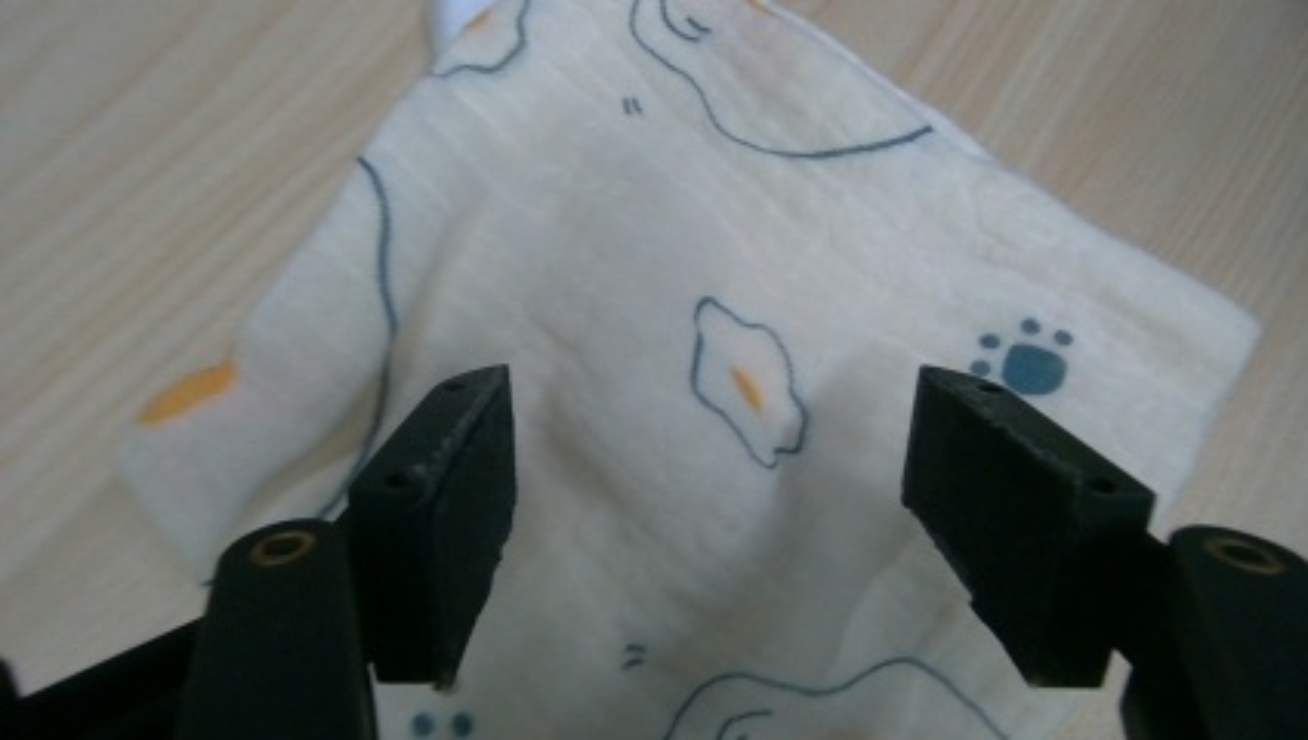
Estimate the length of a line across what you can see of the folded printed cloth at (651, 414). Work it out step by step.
Actual size ~ 14.9 cm
Opposite edges: (333, 206), (988, 635)
Size in pixels = sqrt((988 - 333)**2 + (635 - 206)**2) = 783 px
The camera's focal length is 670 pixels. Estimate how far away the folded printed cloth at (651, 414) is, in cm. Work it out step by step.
Distance = focal length * actual size / size in pixels = 670 * 14.9 / 783 = 12.7 cm
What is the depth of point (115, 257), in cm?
13.0
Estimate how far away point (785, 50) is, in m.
0.153
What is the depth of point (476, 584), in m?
0.078
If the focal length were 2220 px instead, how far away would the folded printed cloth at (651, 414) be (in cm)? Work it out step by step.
Distance = focal length * actual size / size in pixels = 2220 * 14.9 / 783 = 42.2 cm
